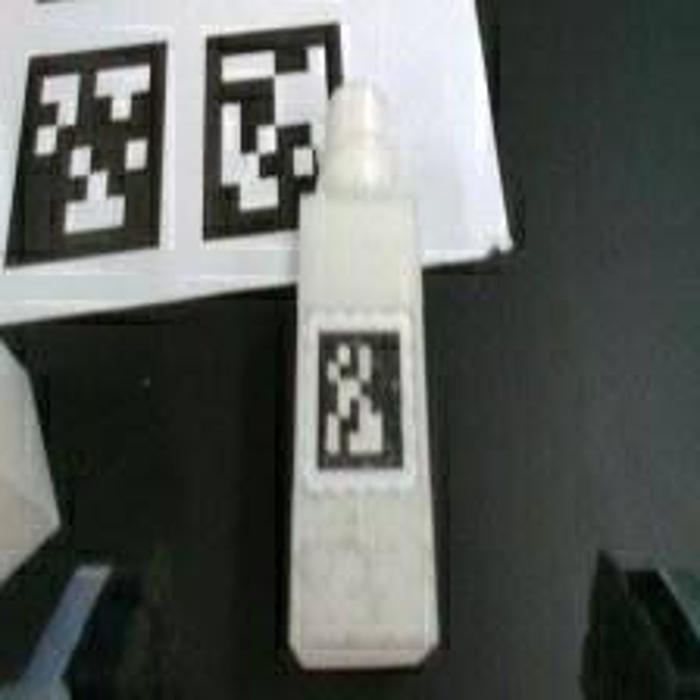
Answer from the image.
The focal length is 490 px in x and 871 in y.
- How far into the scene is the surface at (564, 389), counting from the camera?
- 0.148 metres
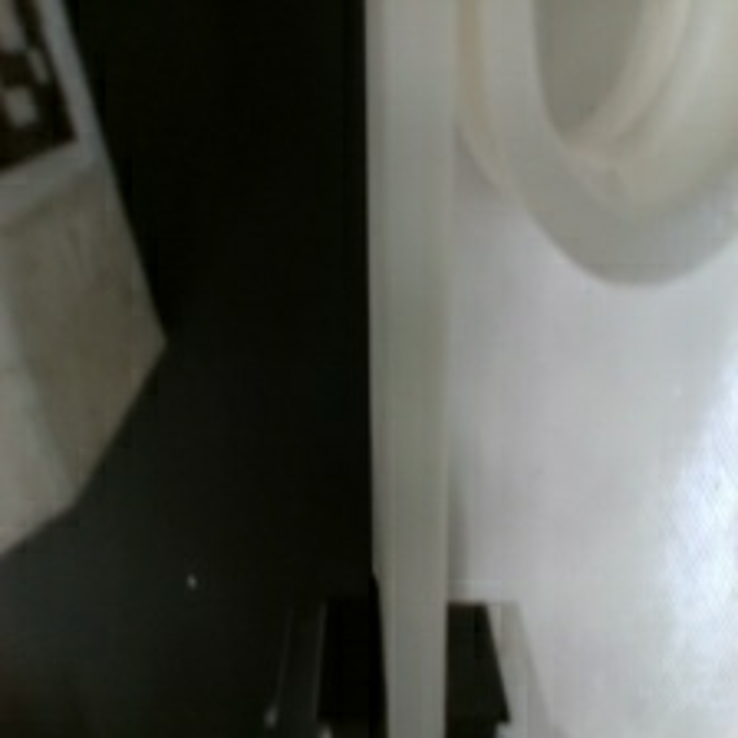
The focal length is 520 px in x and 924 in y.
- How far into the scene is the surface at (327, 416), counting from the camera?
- 0.088 metres
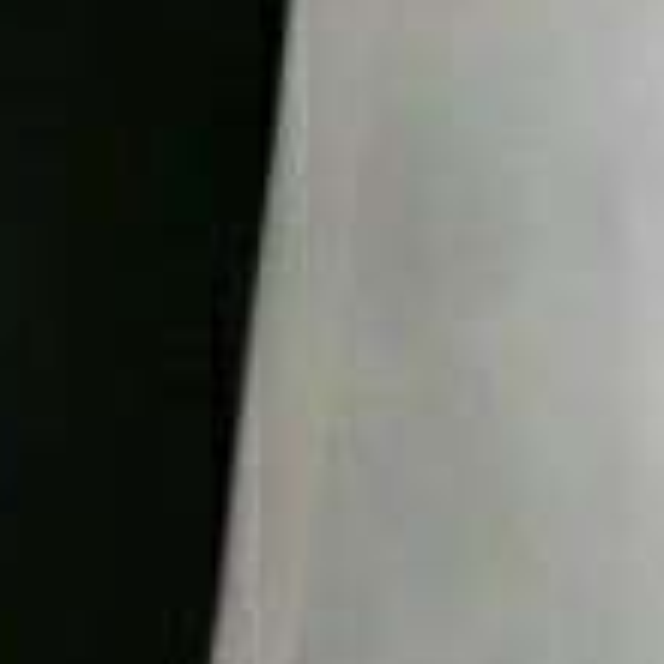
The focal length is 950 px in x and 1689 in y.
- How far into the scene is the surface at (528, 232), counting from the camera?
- 0.103 metres
